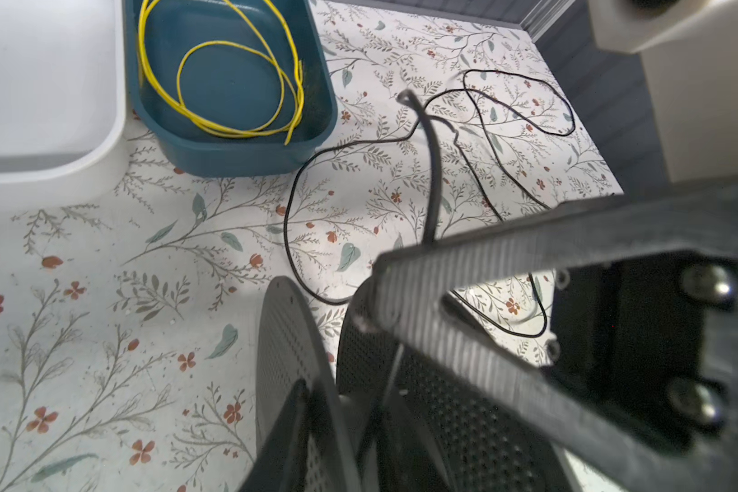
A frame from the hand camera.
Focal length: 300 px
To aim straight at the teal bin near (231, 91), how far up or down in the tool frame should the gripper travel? 5.8 centimeters up
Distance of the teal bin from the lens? 32.5 centimeters
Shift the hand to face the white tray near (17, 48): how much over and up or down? 27.9 centimeters to the left and 9.5 centimeters up
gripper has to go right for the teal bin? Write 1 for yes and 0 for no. 0
